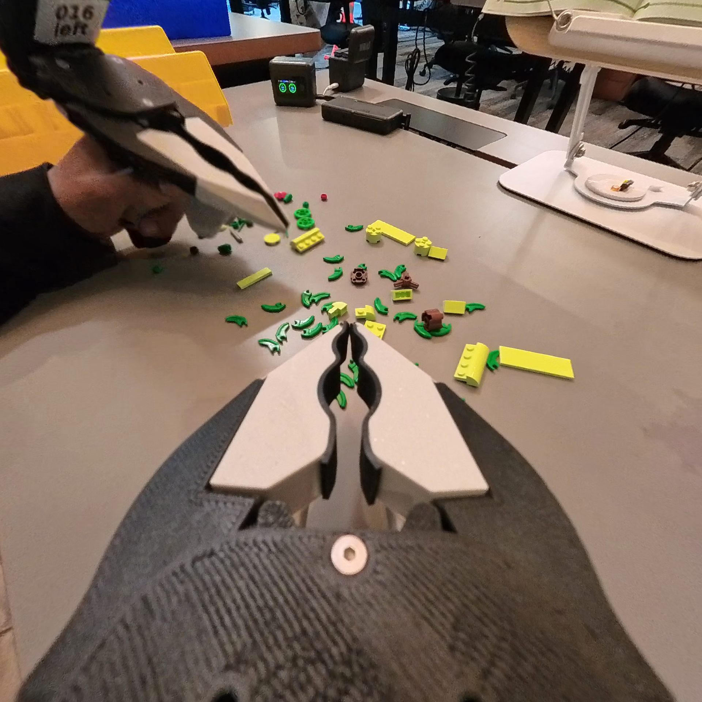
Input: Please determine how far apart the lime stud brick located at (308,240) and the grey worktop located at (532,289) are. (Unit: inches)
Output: 8.4 inches.
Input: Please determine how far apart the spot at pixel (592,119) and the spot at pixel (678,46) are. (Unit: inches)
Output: 136.2 inches.
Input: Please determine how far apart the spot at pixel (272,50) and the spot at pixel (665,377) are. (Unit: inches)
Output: 35.6 inches.
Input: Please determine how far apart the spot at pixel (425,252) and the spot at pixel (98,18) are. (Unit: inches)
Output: 10.7 inches.
